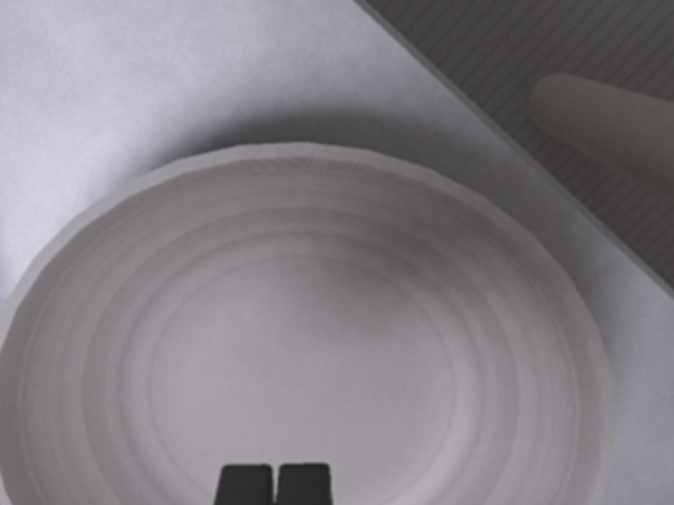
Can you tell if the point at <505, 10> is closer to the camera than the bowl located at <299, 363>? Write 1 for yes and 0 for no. 0
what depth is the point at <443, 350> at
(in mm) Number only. 196
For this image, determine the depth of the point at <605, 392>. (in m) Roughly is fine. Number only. 0.17
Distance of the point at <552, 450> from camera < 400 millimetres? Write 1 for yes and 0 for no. 1
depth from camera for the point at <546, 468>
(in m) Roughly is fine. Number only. 0.19
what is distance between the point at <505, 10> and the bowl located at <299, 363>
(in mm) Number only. 982
